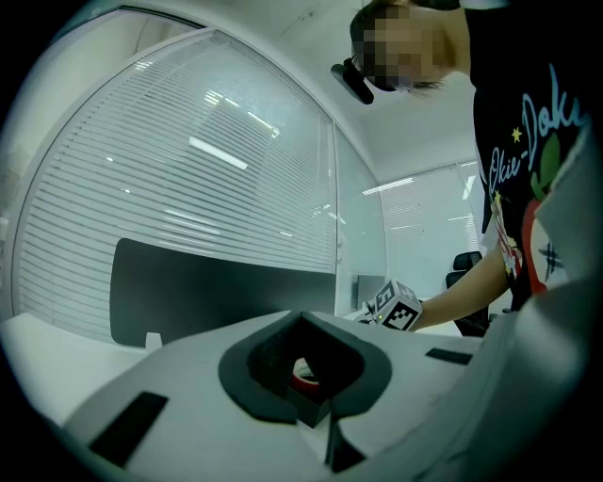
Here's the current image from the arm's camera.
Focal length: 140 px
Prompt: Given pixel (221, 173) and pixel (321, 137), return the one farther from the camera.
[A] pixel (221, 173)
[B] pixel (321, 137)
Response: [B] pixel (321, 137)

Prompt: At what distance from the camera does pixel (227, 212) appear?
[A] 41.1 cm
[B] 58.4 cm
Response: [A] 41.1 cm

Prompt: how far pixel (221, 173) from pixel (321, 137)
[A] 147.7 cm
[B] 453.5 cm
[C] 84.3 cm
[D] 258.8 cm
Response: [C] 84.3 cm

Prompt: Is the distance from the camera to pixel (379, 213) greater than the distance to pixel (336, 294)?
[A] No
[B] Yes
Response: [B] Yes

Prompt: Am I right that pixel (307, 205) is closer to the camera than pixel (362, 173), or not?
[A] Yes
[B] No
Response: [A] Yes

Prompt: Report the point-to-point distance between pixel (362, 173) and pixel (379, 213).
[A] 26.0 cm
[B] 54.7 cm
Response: [B] 54.7 cm

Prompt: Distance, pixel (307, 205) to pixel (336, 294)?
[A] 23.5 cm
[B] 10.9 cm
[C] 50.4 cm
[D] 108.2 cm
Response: [C] 50.4 cm

